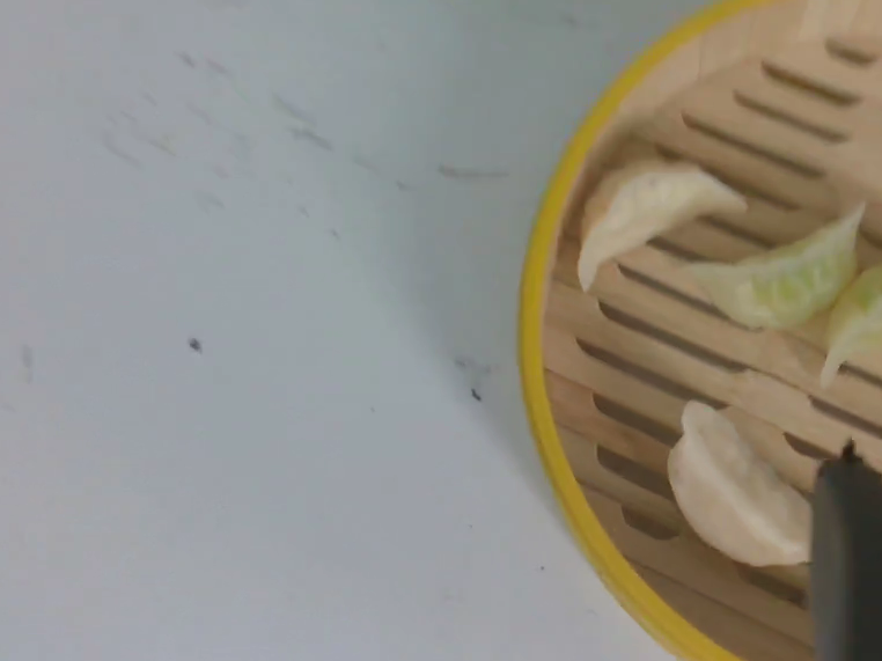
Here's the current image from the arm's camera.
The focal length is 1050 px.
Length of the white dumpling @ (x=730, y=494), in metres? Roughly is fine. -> 0.05
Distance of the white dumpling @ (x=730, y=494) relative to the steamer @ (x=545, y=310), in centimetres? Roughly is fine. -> 8
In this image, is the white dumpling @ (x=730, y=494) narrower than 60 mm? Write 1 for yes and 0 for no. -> 1
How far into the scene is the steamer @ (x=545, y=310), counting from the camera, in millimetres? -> 336
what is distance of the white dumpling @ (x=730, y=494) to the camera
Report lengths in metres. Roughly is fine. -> 0.31
